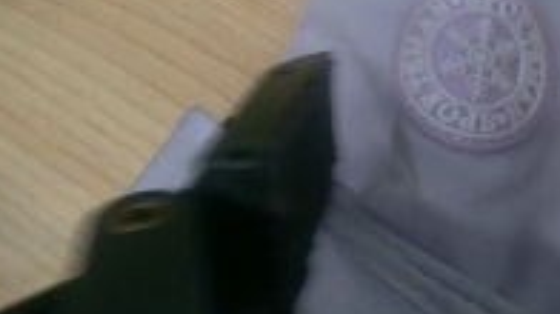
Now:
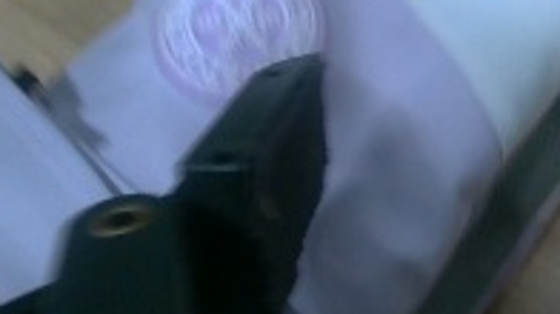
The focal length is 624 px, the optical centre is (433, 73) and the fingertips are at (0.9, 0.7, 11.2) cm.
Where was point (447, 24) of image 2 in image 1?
out of view
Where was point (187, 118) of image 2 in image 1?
[459, 172]
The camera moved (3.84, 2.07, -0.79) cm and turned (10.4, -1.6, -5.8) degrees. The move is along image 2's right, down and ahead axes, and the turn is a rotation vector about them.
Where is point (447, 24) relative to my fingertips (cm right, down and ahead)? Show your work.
Match in image 1: out of view, so can't triangulate
Estimated depth ≈ 10.0 cm
Right of the camera = (x − centre x) × depth / focal length = (447 − 433) × 10.0 / 624 = 0.2 cm
Down from the camera = (y − centre y) × depth / focal length = (24 − 73) × 10.0 / 624 = -0.8 cm
From the fingertips = (right, down, depth) − fingertips = (0.2, -0.8, 10.0) − (0.9, 0.7, 11.2) = (-0.7, -1.5, -1.2) cm
Is that point where the fingertips would close? maybe
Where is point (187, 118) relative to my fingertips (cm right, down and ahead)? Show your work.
Match in image 1: (459, 172)
Lens distortion: small
With the camera's turn undone = (459, 172) rotated by (-10.4, 1.6, 5.8) degrees = (462, 296)
Parallax in x = 462 − 187 = 275 px
Pixels from centre = 462 − 433 = 29 px
Depth = (focal length × move right − pixels from centre × move ahead) / parallax = (624 × 3.84 − 29 × (-0.79)) / 275 = (2396.16 − (-22.91)) / 275 = 2419.07 / 275 = 8.8 cm
Right of the camera = (x − centre x) × depth / focal length = (187 − 433) × 8.8 / 624 = -3.5 cm
Down from the camera = (y − centre y) × depth / focal length = (118 − 73) × 8.8 / 624 = 0.6 cm
From the fingertips = (right, down, depth) − fingertips = (-3.5, 0.6, 8.8) − (0.9, 0.7, 11.2) = (-4.4, -0.1, -2.4) cm
Is that point where the fingertips would close? maybe
